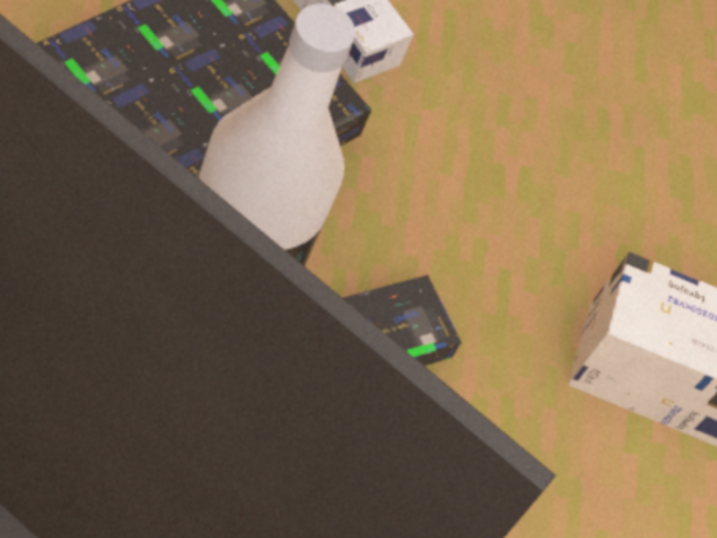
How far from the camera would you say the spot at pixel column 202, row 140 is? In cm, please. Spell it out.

One hundred eleven centimetres

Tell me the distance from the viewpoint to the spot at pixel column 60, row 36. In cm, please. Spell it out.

One hundred thirteen centimetres

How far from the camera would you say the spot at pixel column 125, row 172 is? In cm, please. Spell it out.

Fifty-nine centimetres

